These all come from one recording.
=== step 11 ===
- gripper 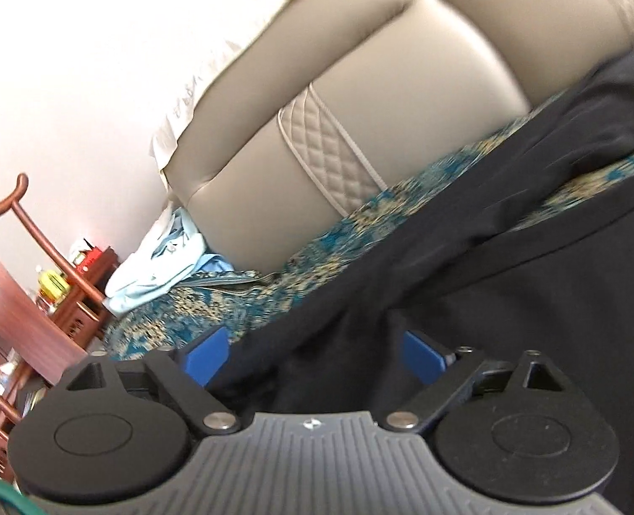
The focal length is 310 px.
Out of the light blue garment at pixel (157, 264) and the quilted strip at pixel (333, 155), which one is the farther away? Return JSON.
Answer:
{"answer": "light blue garment"}
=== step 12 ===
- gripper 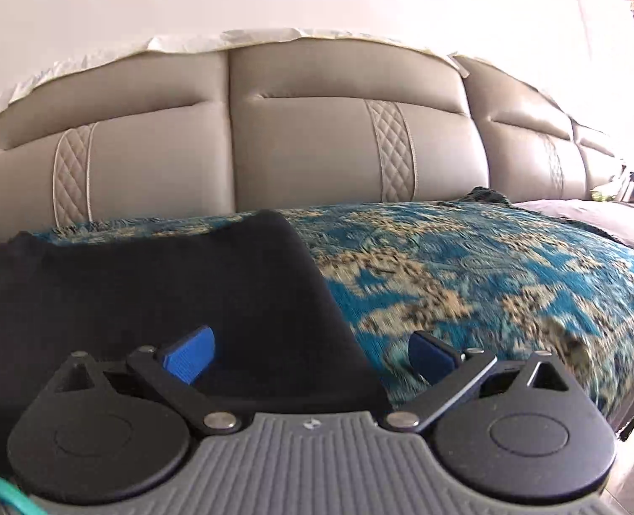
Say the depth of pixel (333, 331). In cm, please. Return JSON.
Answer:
{"answer_cm": 16}
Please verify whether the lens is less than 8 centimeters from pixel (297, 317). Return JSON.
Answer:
{"answer": false}
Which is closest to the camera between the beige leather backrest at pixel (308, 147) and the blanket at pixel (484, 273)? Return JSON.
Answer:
{"answer": "blanket"}
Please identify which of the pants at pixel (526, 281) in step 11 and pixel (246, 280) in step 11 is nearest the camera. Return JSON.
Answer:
{"answer": "pants at pixel (526, 281) in step 11"}
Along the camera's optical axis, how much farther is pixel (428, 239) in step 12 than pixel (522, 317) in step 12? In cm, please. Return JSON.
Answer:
{"answer_cm": 12}
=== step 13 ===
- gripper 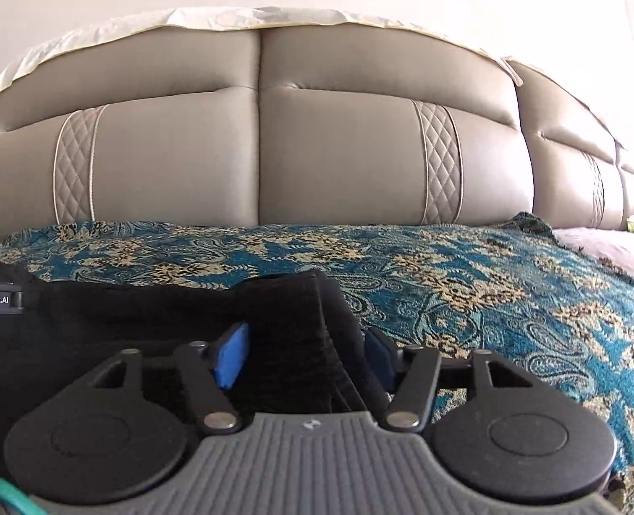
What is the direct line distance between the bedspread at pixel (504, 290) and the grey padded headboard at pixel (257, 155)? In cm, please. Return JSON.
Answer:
{"answer_cm": 41}
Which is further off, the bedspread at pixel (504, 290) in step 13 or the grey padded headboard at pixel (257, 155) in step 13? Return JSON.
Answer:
{"answer": "grey padded headboard"}
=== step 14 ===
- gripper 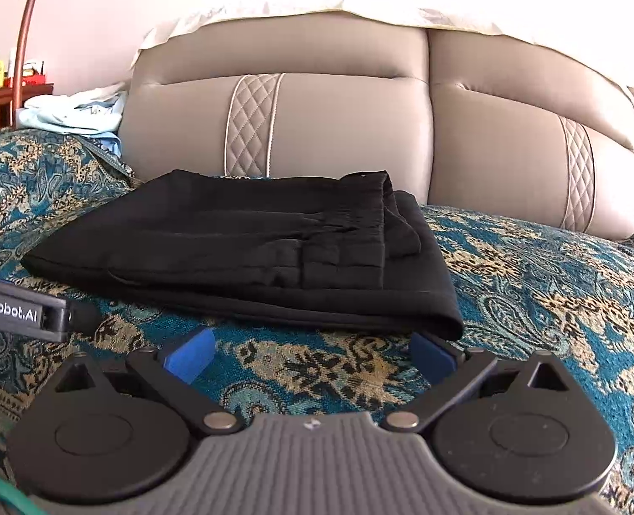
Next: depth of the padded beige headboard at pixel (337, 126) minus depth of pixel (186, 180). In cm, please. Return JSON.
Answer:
{"answer_cm": 15}
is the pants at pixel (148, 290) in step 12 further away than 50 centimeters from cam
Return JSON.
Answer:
{"answer": false}
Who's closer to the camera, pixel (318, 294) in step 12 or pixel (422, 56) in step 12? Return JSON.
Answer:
{"answer": "pixel (318, 294) in step 12"}
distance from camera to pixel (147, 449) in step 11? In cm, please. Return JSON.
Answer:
{"answer_cm": 4}
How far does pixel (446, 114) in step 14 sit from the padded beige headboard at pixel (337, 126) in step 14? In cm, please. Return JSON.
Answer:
{"answer_cm": 21}
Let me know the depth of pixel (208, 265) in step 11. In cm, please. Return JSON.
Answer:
{"answer_cm": 62}
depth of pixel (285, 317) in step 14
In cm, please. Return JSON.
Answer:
{"answer_cm": 16}
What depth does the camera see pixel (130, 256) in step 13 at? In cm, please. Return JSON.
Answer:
{"answer_cm": 30}
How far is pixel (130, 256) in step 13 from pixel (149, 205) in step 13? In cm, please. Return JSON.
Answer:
{"answer_cm": 18}
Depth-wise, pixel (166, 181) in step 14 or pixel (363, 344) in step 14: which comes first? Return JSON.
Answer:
{"answer": "pixel (363, 344) in step 14"}
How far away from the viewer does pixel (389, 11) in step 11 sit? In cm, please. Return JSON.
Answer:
{"answer_cm": 39}
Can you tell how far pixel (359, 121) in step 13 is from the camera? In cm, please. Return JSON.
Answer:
{"answer_cm": 50}
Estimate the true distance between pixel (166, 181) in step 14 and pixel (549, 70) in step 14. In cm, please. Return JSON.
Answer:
{"answer_cm": 76}
